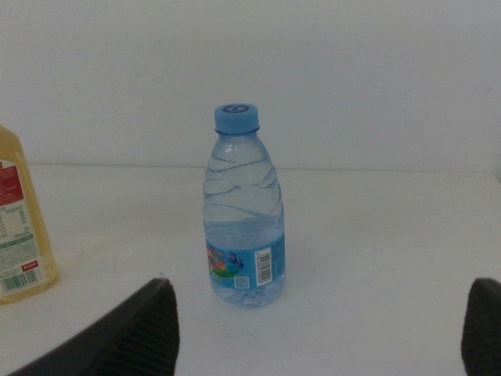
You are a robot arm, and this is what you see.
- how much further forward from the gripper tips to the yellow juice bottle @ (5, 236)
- It's 23.9 centimeters.
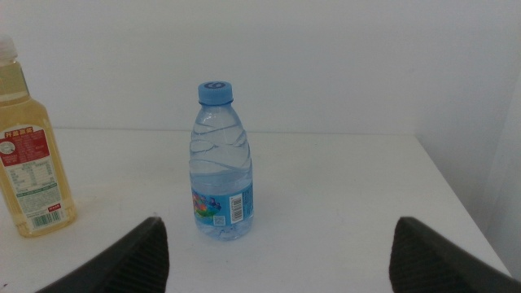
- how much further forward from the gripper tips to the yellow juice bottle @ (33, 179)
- It's 23.9 centimeters.
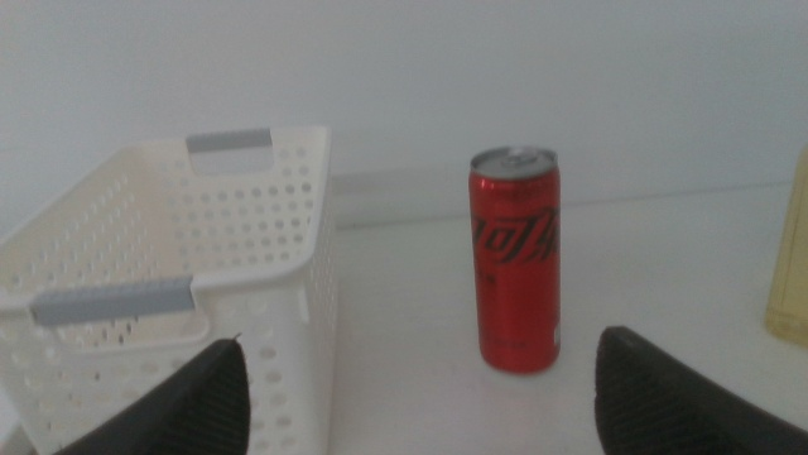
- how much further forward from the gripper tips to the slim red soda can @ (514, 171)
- It's 20.6 centimeters.
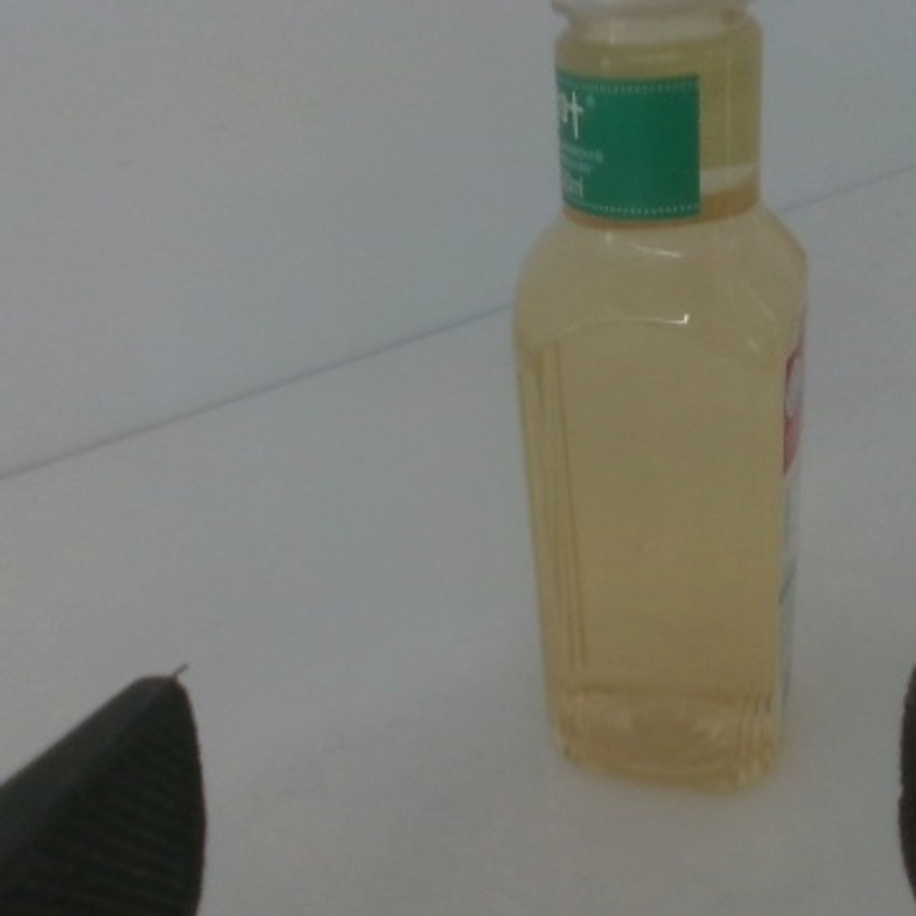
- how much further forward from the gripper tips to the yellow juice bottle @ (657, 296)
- It's 12.2 centimeters.
